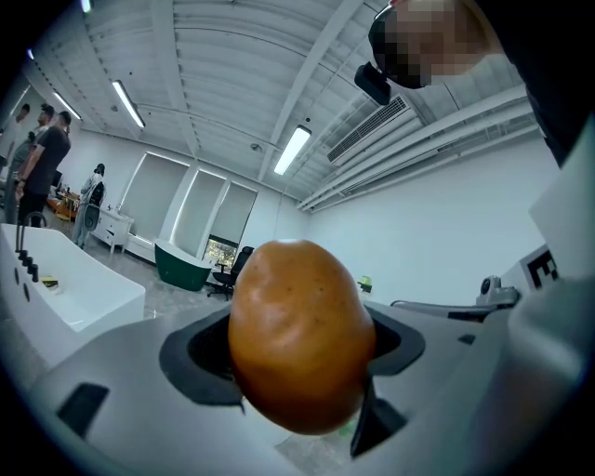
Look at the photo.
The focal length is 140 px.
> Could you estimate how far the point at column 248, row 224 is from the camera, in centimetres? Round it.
~322 centimetres
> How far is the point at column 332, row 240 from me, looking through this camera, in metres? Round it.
~2.58 metres
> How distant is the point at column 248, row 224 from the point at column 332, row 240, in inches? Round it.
~77 inches
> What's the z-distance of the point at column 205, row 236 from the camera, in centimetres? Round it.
~286 centimetres
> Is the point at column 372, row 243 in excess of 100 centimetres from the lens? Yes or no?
Yes
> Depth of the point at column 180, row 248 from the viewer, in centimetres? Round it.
~259 centimetres
